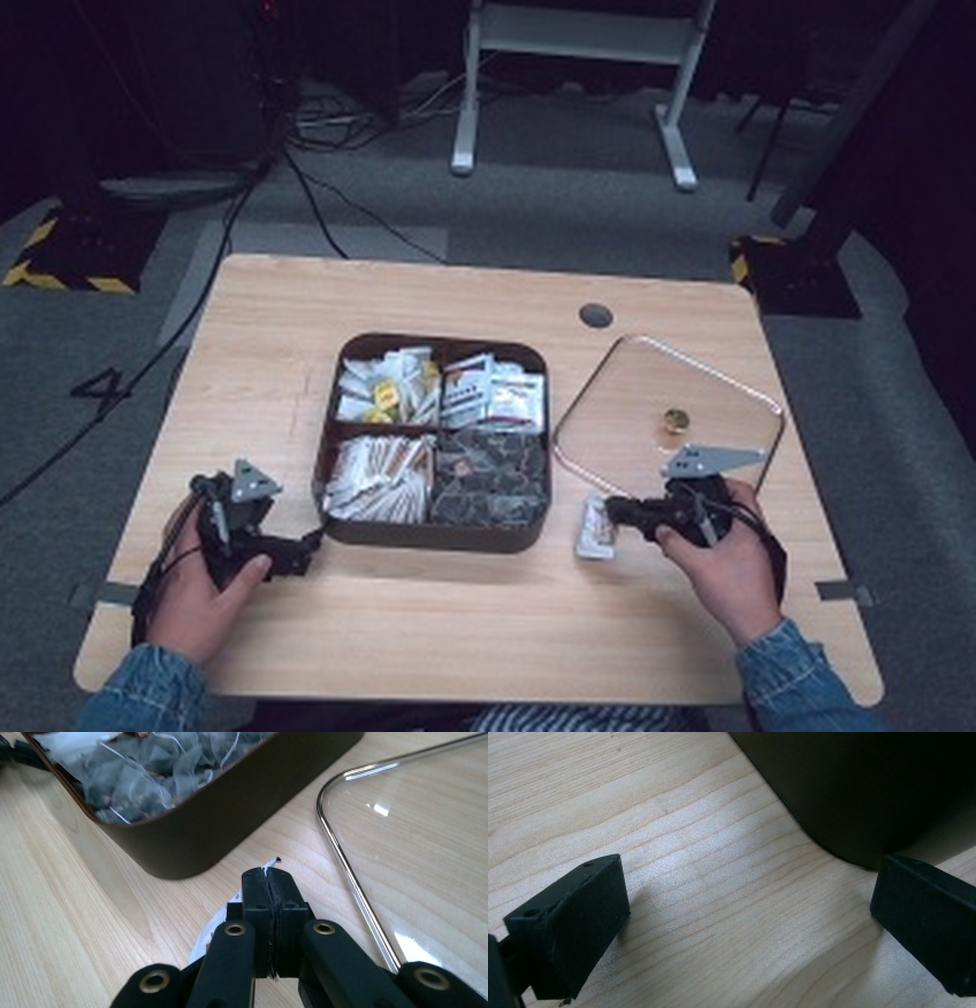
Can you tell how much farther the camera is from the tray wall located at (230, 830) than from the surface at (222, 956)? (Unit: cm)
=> 11.1
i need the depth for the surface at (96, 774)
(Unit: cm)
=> 16.9
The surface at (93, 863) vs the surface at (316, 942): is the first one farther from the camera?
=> Yes
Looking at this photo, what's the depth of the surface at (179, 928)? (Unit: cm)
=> 16.5
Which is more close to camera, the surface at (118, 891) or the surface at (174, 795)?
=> surface at (174, 795)
